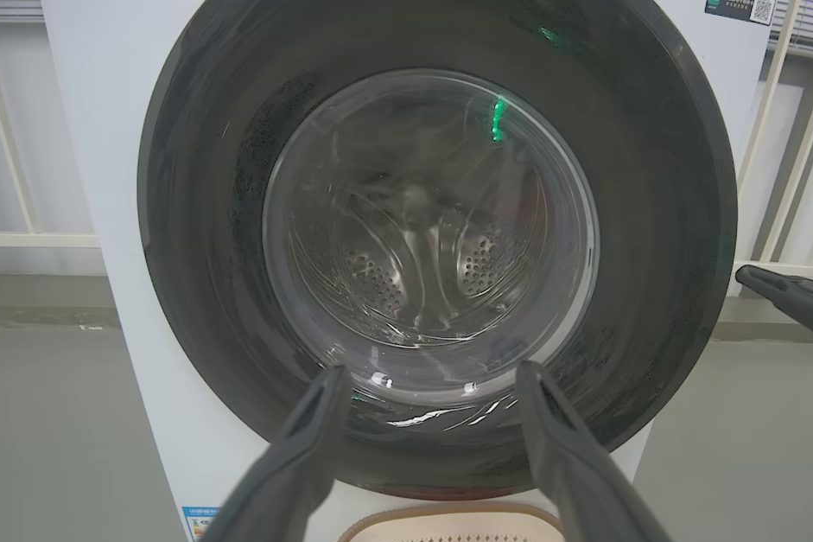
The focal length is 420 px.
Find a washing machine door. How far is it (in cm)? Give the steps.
Location: (654, 258)
Endpoints: (143, 249), (733, 249)
Span in the image = 733 - 143 = 590 px
Actual span: about 49.1 cm
Depth = focal length * actual span / span in the image = 420 * 49.1 / 590 = 35.0 cm
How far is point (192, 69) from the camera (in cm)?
30.8
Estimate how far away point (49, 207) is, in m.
1.284
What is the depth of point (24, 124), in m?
1.178
